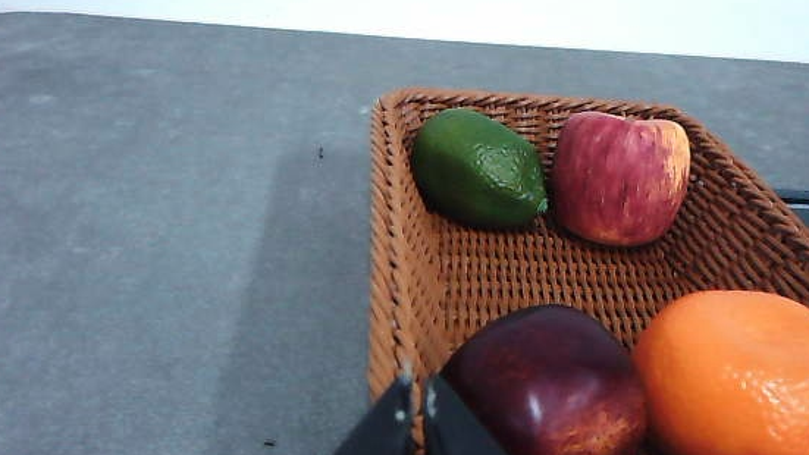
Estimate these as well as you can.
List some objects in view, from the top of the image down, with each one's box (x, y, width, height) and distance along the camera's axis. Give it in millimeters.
- green avocado: [411, 109, 137, 120], 351 mm
- red apple: [552, 112, 138, 135], 334 mm

